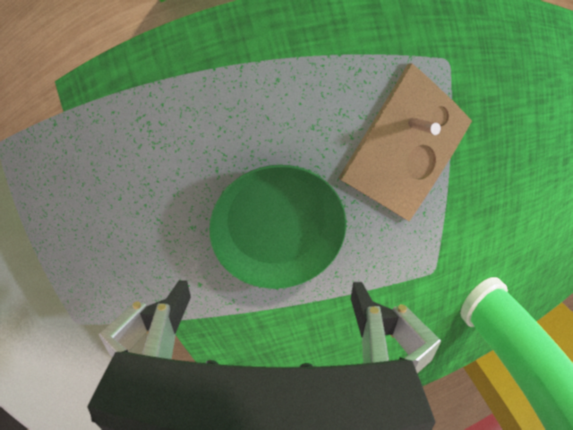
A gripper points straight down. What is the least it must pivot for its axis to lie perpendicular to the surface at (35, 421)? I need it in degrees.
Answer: 90
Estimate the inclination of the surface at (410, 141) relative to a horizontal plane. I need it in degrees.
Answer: 0
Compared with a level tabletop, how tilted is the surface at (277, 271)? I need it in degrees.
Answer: 48
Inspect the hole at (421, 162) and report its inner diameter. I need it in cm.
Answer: 3.6
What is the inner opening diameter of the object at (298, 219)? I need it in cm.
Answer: 11.9
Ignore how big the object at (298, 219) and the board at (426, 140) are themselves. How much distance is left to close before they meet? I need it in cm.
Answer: 1.8
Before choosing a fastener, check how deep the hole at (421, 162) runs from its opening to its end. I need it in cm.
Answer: 0.5
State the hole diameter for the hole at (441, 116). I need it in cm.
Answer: 2.1
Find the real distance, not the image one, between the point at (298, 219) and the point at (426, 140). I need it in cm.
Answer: 15.0
